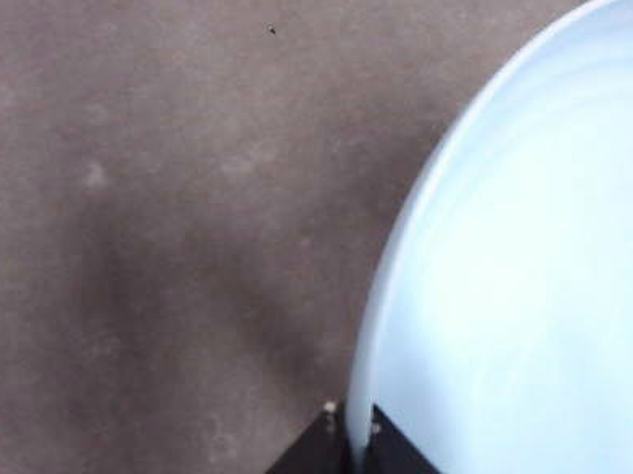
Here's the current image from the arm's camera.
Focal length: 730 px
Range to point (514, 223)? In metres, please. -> 0.17m
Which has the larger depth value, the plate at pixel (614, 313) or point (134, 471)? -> point (134, 471)
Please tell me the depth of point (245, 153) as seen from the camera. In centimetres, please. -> 40cm
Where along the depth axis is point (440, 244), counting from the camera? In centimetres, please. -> 16cm
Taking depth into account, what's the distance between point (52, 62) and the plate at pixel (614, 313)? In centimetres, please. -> 34cm
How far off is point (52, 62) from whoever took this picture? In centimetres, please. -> 41cm
